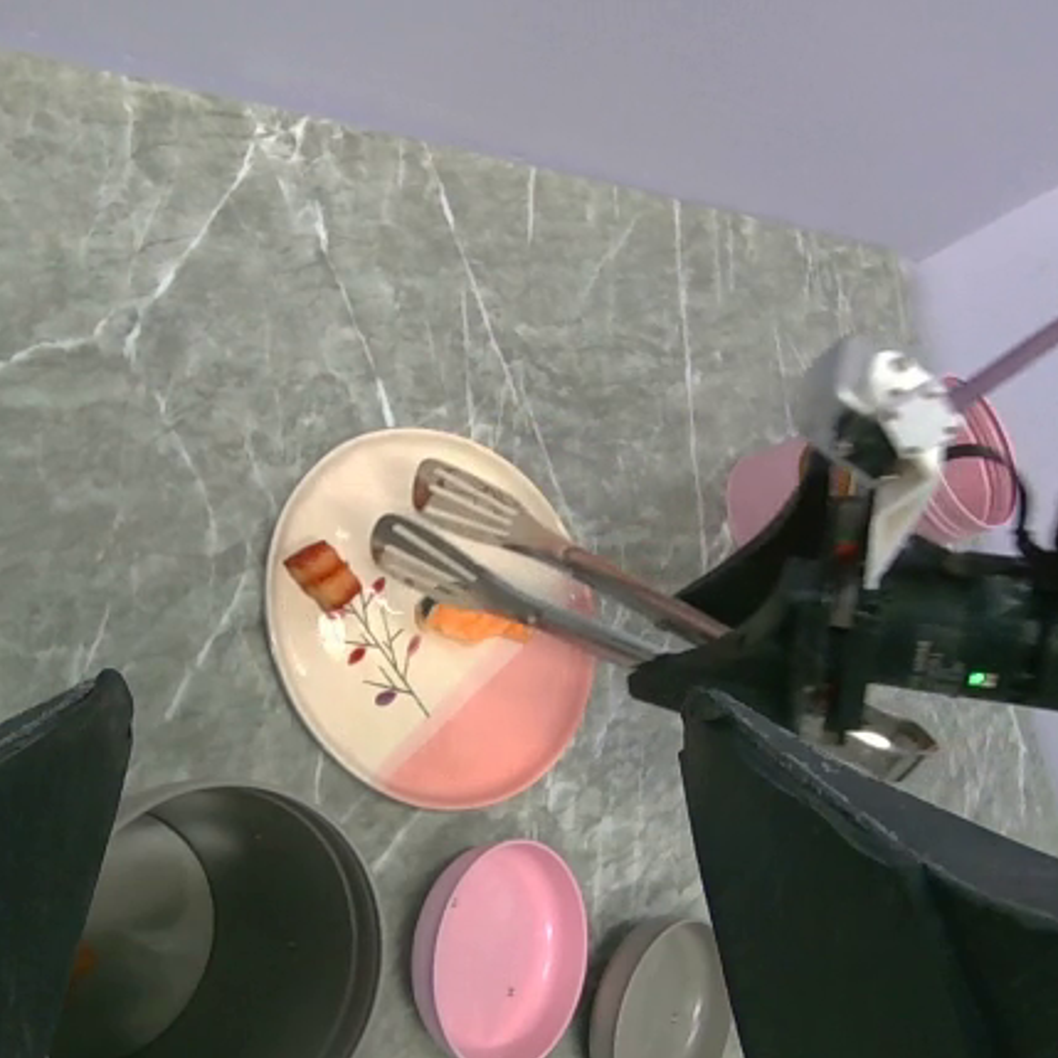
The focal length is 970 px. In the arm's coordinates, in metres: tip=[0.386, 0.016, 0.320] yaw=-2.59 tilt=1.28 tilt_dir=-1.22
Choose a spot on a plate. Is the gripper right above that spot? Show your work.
Plate: at (501, 928)
Spot straight below the gripper: (24, 837)
Gap right in the image: about 0.239 m
Gap up in the image: about -0.033 m
Image right, in the arm's axes = (cos(yaw), sin(yaw)) = (cos(-2.59), sin(-2.59)) = (-0.852, -0.524)
Image up, in the arm's axes = (-sin(yaw), cos(yaw)) = (0.524, -0.852)
Move = gap right * image right + gap up * image up = 0.239 * (-0.852, -0.524) + (-0.033) * (0.524, -0.852) = (-0.221, -0.097) m
New position = tip + move = (0.386, 0.016) + (-0.221, -0.097) = (0.165, -0.081) m
Distance to move = sqrt((-0.221)^2 + (-0.097)^2) = 0.241 m
Lined up (within 0.02 m)? 0.241 >= 0.02, so no
